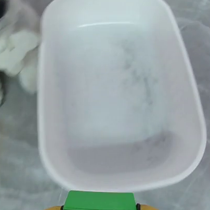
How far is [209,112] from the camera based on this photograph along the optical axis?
0.911 ft

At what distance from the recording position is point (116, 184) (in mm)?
196

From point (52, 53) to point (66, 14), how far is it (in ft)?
0.21

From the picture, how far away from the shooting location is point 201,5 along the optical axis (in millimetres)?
349

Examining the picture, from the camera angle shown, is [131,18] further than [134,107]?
Yes

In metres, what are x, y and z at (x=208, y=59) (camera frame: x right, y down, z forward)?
(0.160, -0.070, 0.307)

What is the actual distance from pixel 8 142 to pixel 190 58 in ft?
0.92

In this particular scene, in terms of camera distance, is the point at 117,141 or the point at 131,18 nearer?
the point at 117,141

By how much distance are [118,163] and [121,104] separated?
0.238ft

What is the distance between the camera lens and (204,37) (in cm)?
32.2

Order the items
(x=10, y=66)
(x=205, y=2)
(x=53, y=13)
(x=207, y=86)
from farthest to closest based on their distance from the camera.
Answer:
1. (x=205, y=2)
2. (x=207, y=86)
3. (x=53, y=13)
4. (x=10, y=66)

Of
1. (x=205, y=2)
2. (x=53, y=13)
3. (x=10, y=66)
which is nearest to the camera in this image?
(x=10, y=66)

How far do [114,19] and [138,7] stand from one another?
0.136 ft

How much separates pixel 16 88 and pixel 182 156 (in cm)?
22.8

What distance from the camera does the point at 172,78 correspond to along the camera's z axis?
0.27m

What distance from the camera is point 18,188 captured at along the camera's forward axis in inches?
9.36

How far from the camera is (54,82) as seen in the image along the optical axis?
0.849 feet

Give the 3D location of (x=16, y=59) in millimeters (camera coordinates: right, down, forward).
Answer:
(-91, -47, 210)

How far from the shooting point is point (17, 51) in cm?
20.5

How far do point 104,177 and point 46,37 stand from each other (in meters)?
0.17

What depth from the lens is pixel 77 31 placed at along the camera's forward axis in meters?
0.31

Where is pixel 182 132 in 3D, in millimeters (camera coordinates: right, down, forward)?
(91, 32, 246)

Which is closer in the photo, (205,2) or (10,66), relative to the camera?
(10,66)
